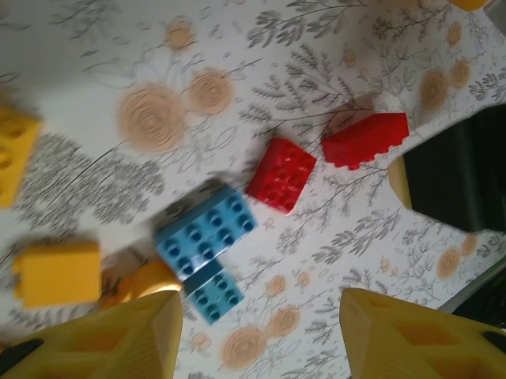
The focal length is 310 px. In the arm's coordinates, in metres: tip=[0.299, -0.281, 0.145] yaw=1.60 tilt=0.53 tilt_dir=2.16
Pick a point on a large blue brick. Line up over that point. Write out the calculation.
Large blue brick: at (207, 231)
Spot straight below the gripper: (174, 210)
Gap right in the picture ≈ 0.017 m
Gap up in the picture ≈ -0.011 m
Picture right, in the arm's axes = (cos(yaw), sin(yaw)) = (cos(1.60), sin(1.60)) = (-0.029, 1.000)
Picture up, in the arm's axes = (-sin(yaw), cos(yaw)) = (-1.000, -0.029)
Move = gap right · picture right + gap up · picture up = 0.017 · (-0.029, 1.000) + (-0.011) · (-1.000, -0.029) = (0.011, 0.017) m
Target = tip + move = (0.299, -0.281) + (0.011, 0.017) = (0.310, -0.264) m
Length of the move = √(0.011² + 0.017²) = 0.02025 m
Lined up before moving (within 0.02 m)? 0.02025 ≥ 0.02, so no
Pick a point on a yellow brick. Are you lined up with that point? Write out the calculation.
Yellow brick: at (57, 272)
Spot straight below the gripper: (174, 210)
Gap right in the picture ≈ -0.070 m
Gap up in the picture ≈ -0.025 m
Picture right, in the arm's axes = (cos(yaw), sin(yaw)) = (cos(1.60), sin(1.60)) = (-0.029, 1.000)
Picture up, in the arm's axes = (-sin(yaw), cos(yaw)) = (-1.000, -0.029)
Move = gap right · picture right + gap up · picture up = -0.070 · (-0.029, 1.000) + (-0.025) · (-1.000, -0.029) = (0.027, -0.069) m
Target = tip + move = (0.299, -0.281) + (0.027, -0.069) = (0.326, -0.350) m
Length of the move = √(0.027² + (-0.069)²) = 0.074 m
Lined up (within 0.02 m)? 0.074 ≥ 0.02, so no
